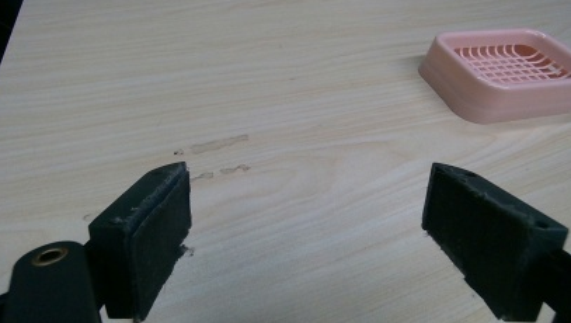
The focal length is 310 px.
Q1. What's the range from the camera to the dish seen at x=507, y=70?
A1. I'd estimate 268 millimeters.

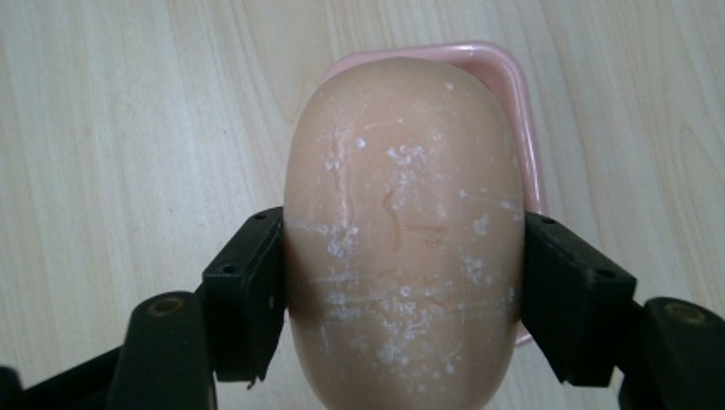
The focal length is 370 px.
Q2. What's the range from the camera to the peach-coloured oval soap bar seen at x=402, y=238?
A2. I'd estimate 71 millimeters.

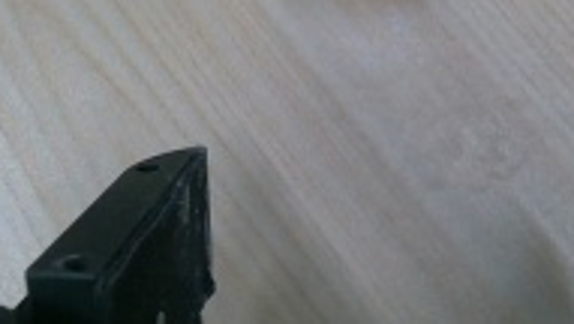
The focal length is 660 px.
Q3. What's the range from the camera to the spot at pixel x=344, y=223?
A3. I'd estimate 125 millimeters.

